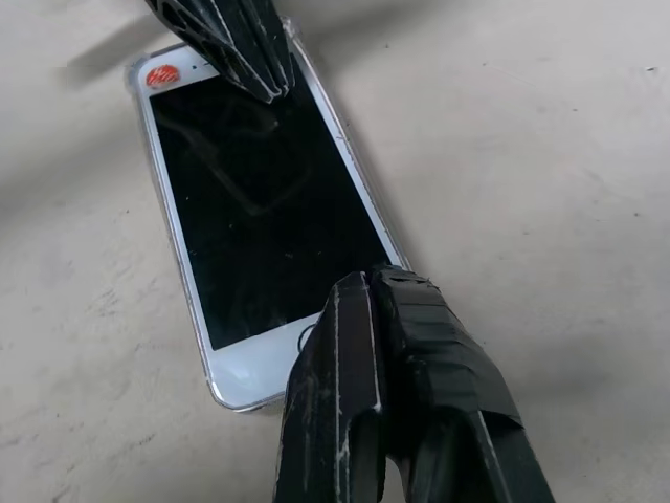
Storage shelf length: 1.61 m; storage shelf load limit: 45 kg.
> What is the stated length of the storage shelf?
The stated length of the storage shelf is 1.61 m.
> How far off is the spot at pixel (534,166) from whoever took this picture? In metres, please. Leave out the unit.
0.120
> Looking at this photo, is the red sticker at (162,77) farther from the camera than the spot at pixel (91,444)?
yes
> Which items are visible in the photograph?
A smartphone, a sticker and black gripper fingers.
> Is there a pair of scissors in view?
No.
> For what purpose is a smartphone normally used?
A smartphone is normally used for making calls, sending messages and accessing the internet.
